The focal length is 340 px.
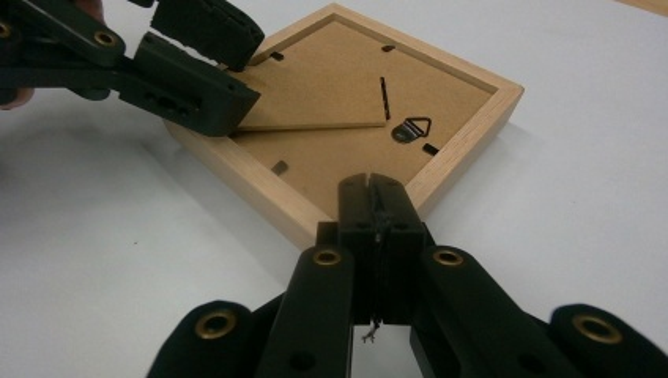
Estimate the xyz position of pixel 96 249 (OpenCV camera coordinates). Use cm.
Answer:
(-9.9, 2.6, 14.2)

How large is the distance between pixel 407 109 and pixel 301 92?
0.048 meters

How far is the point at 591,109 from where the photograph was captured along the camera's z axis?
0.629 ft

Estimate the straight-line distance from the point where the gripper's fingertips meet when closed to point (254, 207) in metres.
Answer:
0.050

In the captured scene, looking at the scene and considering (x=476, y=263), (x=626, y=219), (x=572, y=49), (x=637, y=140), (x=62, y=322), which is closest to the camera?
(x=476, y=263)

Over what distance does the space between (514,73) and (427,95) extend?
0.092 m

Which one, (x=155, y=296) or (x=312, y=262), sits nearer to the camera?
(x=312, y=262)

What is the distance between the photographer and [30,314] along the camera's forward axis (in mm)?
127

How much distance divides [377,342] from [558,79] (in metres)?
0.193

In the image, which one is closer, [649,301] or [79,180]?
[649,301]

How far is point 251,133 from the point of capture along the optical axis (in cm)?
14.4

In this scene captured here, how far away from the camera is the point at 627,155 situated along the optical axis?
172mm

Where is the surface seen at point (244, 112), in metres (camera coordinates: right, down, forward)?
(-0.033, -0.028, 0.128)

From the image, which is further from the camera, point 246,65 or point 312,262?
point 246,65

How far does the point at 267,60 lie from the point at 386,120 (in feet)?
0.236

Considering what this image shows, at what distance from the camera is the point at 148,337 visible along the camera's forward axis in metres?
0.122

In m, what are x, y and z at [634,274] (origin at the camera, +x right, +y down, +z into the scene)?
(0.119, 0.034, 0.134)

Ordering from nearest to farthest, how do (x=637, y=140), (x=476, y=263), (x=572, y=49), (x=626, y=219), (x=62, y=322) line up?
(x=476, y=263)
(x=62, y=322)
(x=626, y=219)
(x=637, y=140)
(x=572, y=49)

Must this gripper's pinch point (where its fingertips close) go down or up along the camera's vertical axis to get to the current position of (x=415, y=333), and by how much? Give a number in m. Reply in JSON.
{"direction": "down", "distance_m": 0.025}

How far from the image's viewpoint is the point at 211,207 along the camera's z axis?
15.4 cm

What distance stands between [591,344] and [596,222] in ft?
0.400

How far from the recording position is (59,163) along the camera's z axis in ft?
0.558

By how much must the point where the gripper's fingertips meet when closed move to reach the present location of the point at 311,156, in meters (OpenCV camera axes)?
(-0.018, -0.019, 0.024)

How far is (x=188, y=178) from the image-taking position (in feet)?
0.538

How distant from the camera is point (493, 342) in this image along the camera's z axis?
0.050 metres

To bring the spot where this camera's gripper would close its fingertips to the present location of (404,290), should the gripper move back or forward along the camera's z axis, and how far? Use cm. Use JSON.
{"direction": "back", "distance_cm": 3.7}

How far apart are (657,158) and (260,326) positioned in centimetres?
21.0
